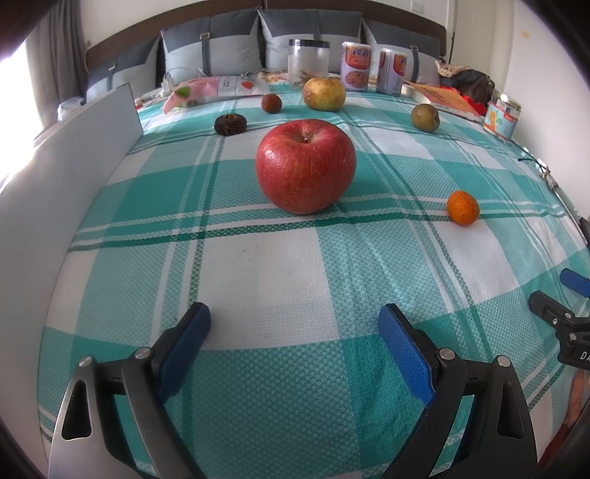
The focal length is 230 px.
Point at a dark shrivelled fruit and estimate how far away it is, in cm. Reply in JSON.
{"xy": [231, 124], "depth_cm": 23.8}
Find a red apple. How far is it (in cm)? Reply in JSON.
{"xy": [306, 166], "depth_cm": 12.3}
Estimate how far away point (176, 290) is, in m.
0.123
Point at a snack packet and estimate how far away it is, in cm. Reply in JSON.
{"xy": [210, 88], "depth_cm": 33.2}
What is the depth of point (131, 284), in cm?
12.3
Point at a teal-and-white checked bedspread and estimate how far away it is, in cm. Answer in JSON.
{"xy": [258, 280], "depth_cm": 12.8}
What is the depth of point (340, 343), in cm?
10.4
